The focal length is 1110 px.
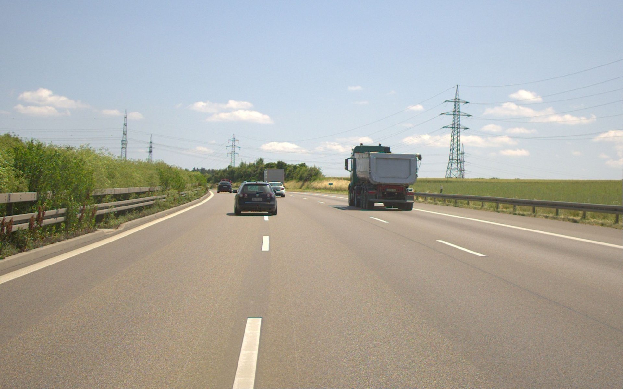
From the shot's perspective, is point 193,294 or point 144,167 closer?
point 193,294

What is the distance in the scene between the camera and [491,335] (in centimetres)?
1118

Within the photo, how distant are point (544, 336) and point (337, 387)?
3530 millimetres

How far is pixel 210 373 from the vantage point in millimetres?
9002

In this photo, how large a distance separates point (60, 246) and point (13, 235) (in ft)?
14.2

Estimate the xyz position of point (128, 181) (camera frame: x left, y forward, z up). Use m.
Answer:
(6.13, 37.56, 0.30)

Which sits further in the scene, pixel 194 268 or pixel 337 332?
pixel 194 268

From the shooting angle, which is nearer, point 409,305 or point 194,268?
point 409,305

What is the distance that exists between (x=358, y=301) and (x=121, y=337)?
161 inches

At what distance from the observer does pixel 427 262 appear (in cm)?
2092

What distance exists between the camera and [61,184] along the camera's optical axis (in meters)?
25.4

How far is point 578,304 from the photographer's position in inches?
563

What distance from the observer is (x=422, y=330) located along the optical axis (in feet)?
38.3

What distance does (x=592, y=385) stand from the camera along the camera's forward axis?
8574 millimetres

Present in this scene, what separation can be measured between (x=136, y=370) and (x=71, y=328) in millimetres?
2742

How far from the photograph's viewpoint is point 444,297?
15189 millimetres

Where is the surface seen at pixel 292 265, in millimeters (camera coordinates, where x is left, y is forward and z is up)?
(310, 20328, -1364)

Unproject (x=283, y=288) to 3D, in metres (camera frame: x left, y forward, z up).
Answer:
(0.38, 15.99, -1.41)

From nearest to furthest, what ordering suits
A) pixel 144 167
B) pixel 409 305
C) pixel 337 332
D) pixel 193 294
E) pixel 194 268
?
pixel 337 332 < pixel 409 305 < pixel 193 294 < pixel 194 268 < pixel 144 167

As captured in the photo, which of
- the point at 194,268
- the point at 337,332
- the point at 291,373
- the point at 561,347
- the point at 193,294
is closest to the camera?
the point at 291,373

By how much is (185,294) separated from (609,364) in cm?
704

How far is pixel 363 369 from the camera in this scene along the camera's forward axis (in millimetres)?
9202

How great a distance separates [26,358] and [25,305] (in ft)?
13.8
